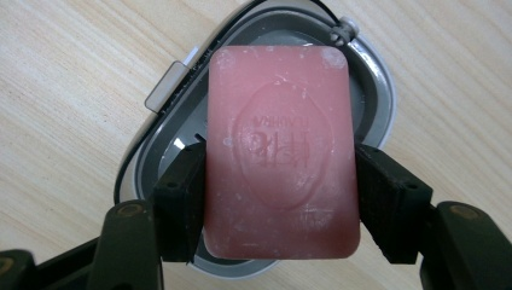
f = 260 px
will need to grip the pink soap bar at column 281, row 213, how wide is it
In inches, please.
About 1.9 in across.
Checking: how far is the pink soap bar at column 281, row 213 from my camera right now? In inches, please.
Estimated at 3.3 in.
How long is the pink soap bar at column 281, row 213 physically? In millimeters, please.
around 69 mm
